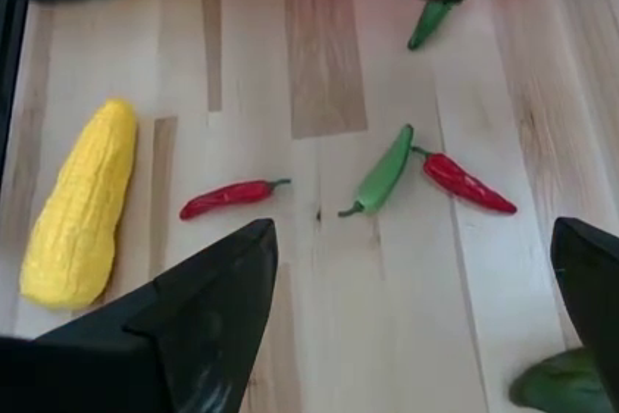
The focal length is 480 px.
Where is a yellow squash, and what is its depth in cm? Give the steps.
Position in the image: (81, 200)
Edges: (56, 309), (108, 101)
Apparent size = sqrt((108 - 56)^2 + (309 - 101)^2) = 214 px
Real size ≈ 11.7 cm
Depth = focal length * real size / apparent size = 480 * 11.7 / 214 = 26.2 cm
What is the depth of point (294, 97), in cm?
29.8
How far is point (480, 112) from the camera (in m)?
0.29
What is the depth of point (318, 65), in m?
0.30
